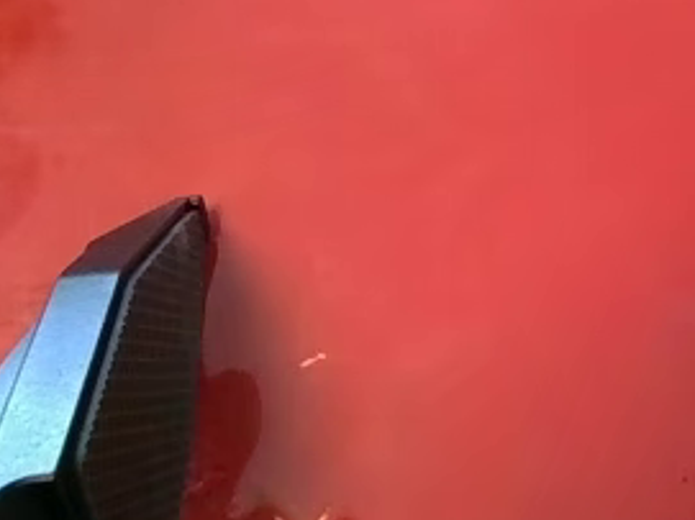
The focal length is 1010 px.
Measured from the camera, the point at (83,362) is 0.091 m away.
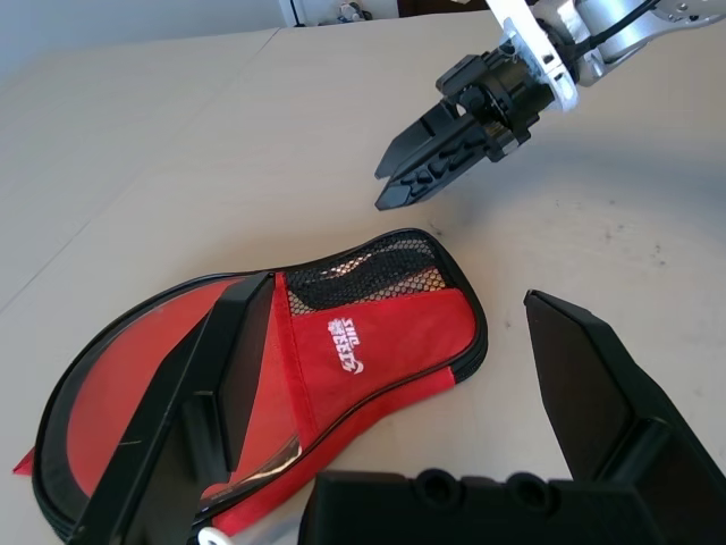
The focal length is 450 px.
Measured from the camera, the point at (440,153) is 0.268 m away.
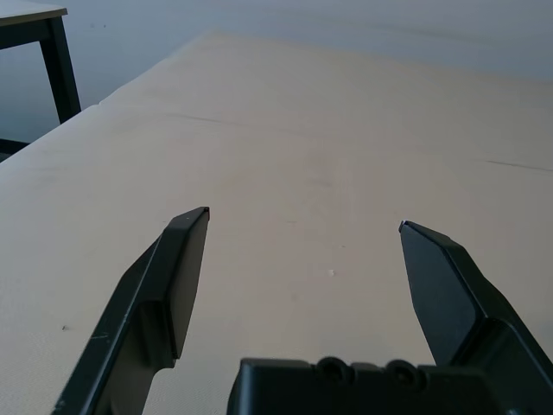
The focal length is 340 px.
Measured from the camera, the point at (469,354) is 0.085 m away.
